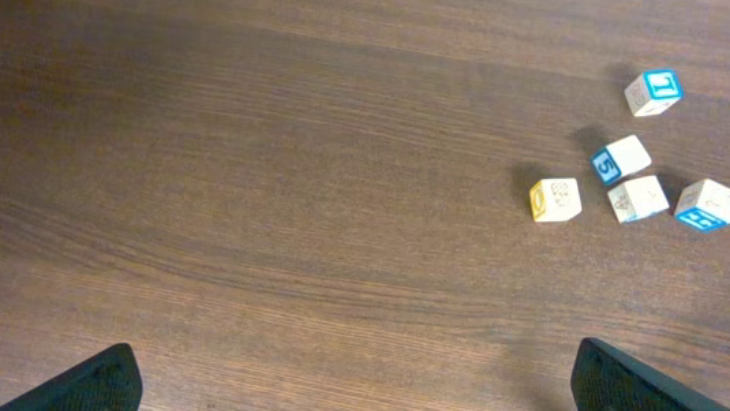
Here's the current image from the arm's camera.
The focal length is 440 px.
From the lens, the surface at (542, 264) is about 39 cm away.
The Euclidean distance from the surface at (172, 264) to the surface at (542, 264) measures 33 cm.
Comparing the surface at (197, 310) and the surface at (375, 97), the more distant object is the surface at (375, 97).
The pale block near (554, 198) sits 38 cm from the camera.
